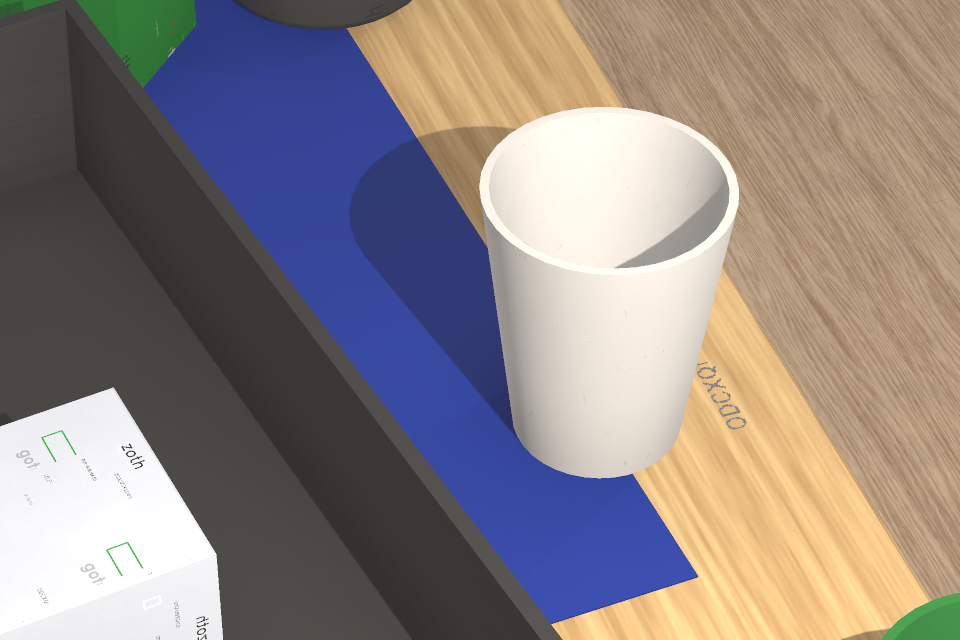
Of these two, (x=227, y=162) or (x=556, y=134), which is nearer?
(x=556, y=134)

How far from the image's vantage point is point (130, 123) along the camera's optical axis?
3.147 ft

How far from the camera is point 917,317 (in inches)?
81.21

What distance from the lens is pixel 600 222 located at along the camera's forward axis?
927 millimetres

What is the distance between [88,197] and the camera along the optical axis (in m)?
1.019

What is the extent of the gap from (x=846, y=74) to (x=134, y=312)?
1.378m

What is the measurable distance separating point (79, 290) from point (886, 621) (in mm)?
305

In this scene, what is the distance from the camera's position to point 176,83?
42.25 inches

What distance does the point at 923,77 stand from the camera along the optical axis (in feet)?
7.452

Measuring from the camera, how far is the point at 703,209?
35.43 inches

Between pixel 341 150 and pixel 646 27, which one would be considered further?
pixel 646 27

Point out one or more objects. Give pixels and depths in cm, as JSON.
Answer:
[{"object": "cup", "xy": [596, 325], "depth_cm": 86.4}]

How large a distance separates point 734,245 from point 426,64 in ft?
3.467

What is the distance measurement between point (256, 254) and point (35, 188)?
164mm

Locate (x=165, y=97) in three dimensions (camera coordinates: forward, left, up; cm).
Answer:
(106.7, 11.9, 8.4)

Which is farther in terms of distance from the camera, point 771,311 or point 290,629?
point 771,311

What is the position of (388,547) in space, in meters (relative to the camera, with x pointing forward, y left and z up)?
(0.865, 0.028, -0.070)

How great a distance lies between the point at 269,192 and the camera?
1027mm
